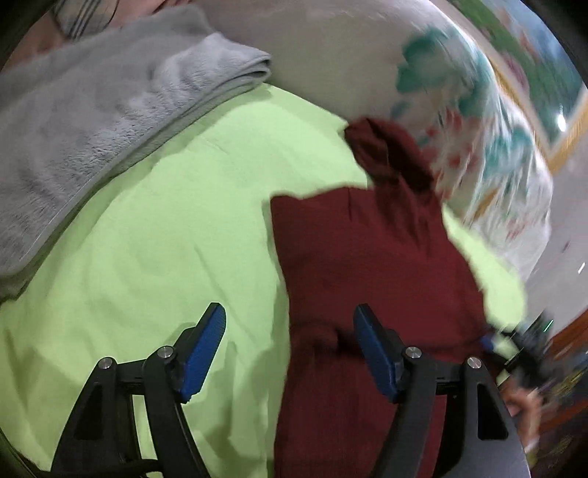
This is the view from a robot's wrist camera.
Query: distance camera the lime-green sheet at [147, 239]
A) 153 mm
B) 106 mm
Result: A) 153 mm
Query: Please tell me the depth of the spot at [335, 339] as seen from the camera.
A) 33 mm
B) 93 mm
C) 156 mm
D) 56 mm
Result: C) 156 mm
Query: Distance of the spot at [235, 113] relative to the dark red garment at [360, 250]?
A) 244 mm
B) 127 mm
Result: A) 244 mm
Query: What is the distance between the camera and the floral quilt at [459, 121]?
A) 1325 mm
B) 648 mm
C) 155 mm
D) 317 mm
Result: D) 317 mm
